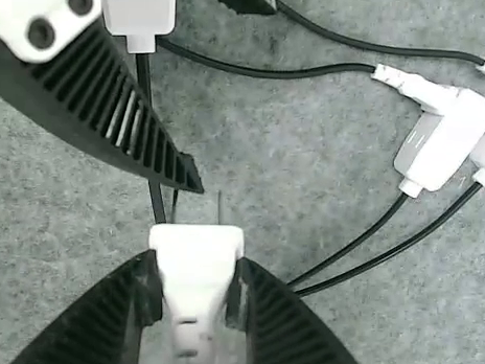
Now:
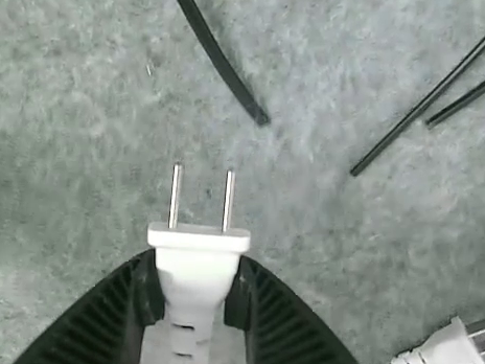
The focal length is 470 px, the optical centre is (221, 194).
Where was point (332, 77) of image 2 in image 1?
hidden
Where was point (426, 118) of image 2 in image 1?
hidden
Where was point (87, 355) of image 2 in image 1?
on the gripper
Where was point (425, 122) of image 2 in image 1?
hidden
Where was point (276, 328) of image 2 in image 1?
on the gripper
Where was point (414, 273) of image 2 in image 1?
out of view
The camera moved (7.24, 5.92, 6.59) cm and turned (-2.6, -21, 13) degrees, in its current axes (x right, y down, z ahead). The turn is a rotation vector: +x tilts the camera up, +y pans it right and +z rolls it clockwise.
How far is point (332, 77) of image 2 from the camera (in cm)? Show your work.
Same point in image 1: hidden, so can't triangulate
Depth by eye ≈ 17.7 cm
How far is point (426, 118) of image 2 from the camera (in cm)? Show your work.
Same point in image 1: hidden, so can't triangulate
Depth by eye ≈ 17.9 cm
